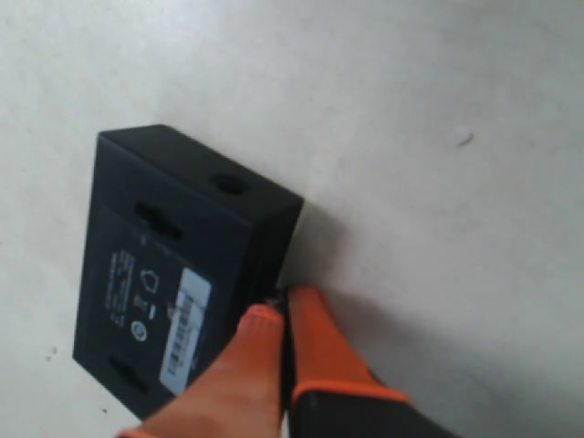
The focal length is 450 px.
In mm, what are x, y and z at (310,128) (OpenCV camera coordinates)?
(5, -18, 110)

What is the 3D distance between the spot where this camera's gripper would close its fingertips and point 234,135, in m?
0.052

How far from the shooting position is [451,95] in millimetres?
91

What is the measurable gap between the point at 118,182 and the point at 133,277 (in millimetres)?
25

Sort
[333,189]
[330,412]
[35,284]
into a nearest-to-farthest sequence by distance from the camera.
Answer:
[330,412] < [333,189] < [35,284]

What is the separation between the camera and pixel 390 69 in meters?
0.097

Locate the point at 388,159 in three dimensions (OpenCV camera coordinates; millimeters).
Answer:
(22, -9, 102)

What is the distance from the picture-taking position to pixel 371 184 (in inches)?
4.16

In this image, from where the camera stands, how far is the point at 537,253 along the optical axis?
0.091m

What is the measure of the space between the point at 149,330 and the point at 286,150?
60mm

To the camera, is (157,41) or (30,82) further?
(30,82)

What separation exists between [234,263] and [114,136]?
4.7 cm

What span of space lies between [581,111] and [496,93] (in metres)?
0.015

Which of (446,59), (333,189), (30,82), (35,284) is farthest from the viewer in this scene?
(35,284)

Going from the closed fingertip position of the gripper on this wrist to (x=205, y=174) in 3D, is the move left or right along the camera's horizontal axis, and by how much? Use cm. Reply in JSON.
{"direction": "left", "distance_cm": 2.0}

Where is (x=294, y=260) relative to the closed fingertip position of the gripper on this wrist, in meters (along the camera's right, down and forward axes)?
(0.001, -0.016, 0.003)

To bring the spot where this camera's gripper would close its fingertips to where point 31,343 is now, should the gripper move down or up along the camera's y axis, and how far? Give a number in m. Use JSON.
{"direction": "down", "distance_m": 0.037}

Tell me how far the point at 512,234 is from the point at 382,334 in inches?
1.63

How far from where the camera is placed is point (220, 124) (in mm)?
125

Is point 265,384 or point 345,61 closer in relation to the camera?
point 265,384

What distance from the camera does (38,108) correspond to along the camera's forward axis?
0.169m

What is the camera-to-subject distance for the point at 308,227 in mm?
118

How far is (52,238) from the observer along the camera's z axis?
0.186 m

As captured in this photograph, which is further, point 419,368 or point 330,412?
point 419,368

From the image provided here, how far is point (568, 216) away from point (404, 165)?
1.28 inches

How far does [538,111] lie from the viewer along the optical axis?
0.084m

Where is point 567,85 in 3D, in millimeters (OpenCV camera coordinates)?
(49, -21, 81)
